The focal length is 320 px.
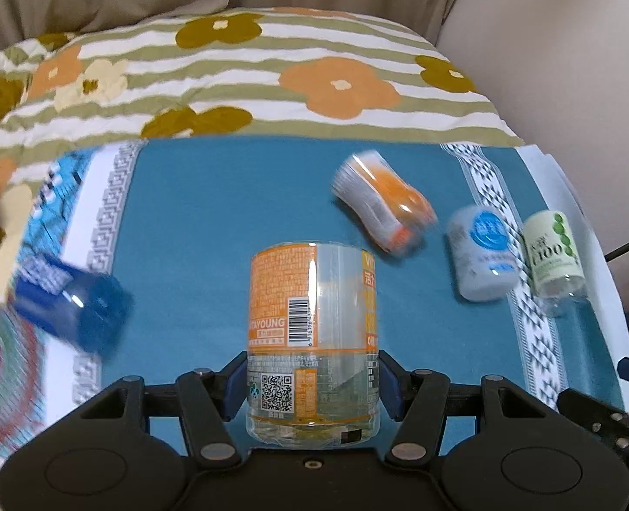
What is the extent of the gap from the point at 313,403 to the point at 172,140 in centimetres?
33.7

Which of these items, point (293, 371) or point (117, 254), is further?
point (117, 254)

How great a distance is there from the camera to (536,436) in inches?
2.08

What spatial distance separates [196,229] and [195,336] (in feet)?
0.327

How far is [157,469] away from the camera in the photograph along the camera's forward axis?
0.047 m

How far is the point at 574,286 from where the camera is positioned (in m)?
0.260

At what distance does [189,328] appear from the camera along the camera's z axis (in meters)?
0.242

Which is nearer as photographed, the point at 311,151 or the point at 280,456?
the point at 280,456

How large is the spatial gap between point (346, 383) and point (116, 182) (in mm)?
318

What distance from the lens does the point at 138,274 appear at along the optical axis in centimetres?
25.5

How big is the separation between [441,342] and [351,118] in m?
0.559

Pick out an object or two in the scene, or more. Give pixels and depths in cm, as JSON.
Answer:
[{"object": "orange VITAYOUNG label", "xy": [314, 331], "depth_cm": 11.4}, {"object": "blue cloth", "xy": [216, 210], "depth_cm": 29.5}, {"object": "floral striped blanket", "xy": [232, 79], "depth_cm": 68.4}, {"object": "dark blue cup", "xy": [74, 298], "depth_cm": 17.9}]

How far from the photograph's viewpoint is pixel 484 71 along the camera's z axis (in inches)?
37.21

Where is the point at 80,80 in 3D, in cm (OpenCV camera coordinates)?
(-69.1, -54.5, 66.8)

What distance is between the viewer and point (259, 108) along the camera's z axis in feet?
2.129

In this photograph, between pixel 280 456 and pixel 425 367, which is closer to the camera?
pixel 280 456

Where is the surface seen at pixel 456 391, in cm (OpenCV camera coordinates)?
(4.9, 4.6, 9.6)

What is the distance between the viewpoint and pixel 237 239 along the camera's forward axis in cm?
28.5
